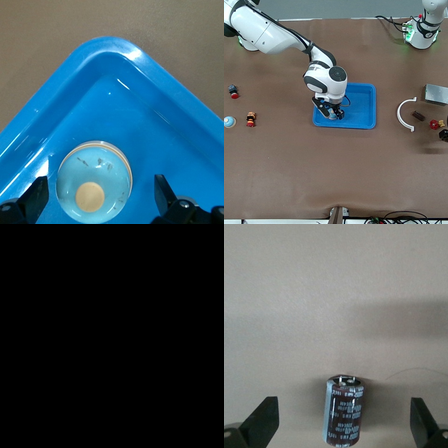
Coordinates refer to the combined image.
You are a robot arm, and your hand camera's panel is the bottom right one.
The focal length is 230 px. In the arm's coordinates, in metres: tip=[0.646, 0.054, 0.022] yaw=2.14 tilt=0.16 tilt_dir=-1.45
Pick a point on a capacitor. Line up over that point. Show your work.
Capacitor: at (343, 415)
Spot straight below the gripper: (344, 409)
Error right in the image ~ 0.000 m
Error up in the image ~ -0.002 m
Image right, in the arm's axes = (cos(yaw), sin(yaw)) = (cos(2.14), sin(2.14)) = (-0.539, 0.842)
Image up, in the arm's axes = (-sin(yaw), cos(yaw)) = (-0.842, -0.539)
Move = error right * image right + error up * image up = 0.000 * (-0.539, 0.842) + (-0.002) * (-0.842, -0.539) = (0.002, 0.001) m
New position = tip + move = (0.646, 0.054) + (0.002, 0.001) = (0.648, 0.055) m
Length of the move = sqrt(0.002**2 + 0.001**2) = 0.002 m
Lined up before moving (within 0.02 m)? 0.002 < 0.02, so yes
